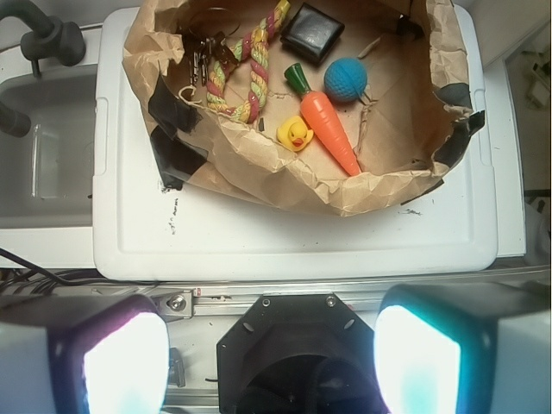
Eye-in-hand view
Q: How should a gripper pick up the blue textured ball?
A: Close the fingers gently around its opposite sides so it doesn't roll away.
Q: Camera-to-carrot toy near x=330, y=132 range? No need to be exact.
A: 267 millimetres
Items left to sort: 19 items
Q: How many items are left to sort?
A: 19 items
Q: Range to the yellow duck near x=296, y=133? No need to be exact.
A: 261 millimetres
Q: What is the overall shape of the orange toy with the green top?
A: A long, tapering cone
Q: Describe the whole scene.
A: An open brown paper bag with black tape on it sits on a white surface and holds several small toys and other items. A grey sink basin with a dark faucet is at the left. Two gripper fingers with brightly glowing pads reach in from the bottom of the view.
